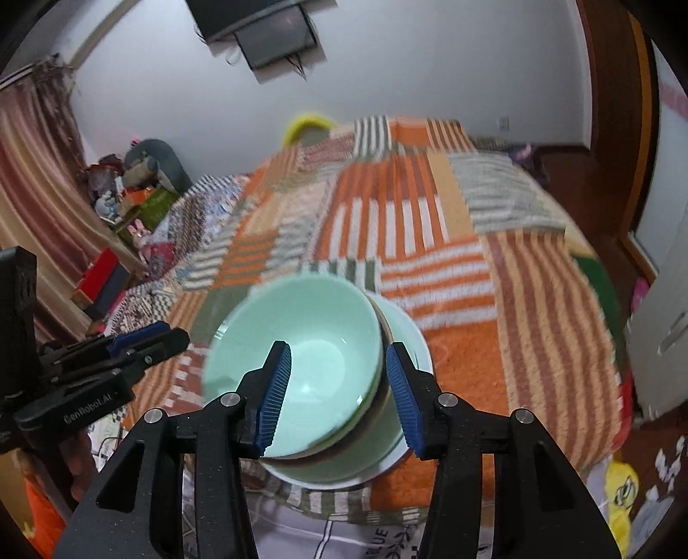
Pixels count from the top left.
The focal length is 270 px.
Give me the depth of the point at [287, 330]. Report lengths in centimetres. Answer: roughly 22.9 cm
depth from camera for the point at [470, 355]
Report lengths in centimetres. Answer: roughly 21.1 cm
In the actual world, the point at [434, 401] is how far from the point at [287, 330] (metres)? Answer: roughly 0.172 m
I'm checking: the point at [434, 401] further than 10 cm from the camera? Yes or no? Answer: no
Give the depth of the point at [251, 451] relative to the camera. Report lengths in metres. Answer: roughly 0.061 m
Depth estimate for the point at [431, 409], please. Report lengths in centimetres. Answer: roughly 7.3 cm
